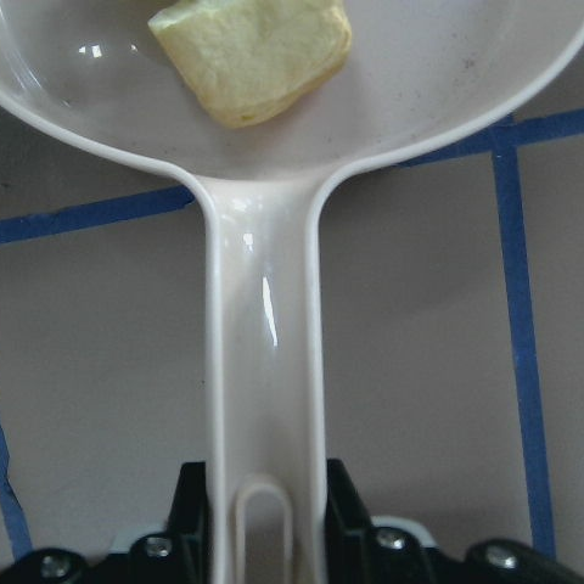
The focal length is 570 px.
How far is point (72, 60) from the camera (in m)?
0.213
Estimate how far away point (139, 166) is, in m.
0.165
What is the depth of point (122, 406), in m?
0.252
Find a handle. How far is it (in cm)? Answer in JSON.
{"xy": [265, 371], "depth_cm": 14.2}
